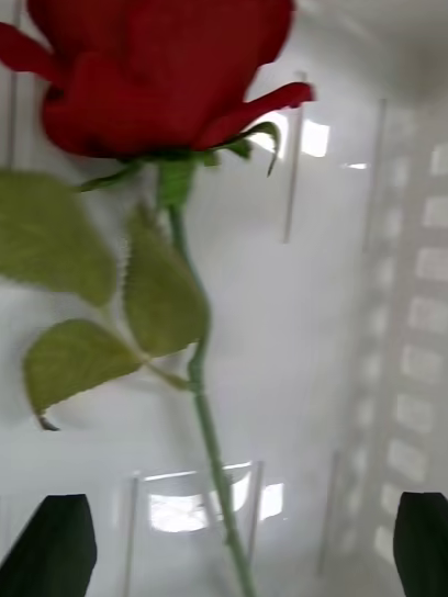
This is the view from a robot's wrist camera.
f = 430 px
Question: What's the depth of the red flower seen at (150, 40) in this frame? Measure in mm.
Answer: Estimated at 100 millimeters.

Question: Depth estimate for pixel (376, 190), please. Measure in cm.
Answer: Looks like 21.2 centimeters.

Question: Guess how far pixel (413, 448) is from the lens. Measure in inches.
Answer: Its depth is about 8.4 inches.

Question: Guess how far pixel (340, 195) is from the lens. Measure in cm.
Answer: 20.3 centimeters, roughly.

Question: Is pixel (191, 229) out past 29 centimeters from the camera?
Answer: No.

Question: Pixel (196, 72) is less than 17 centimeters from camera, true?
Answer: Yes.

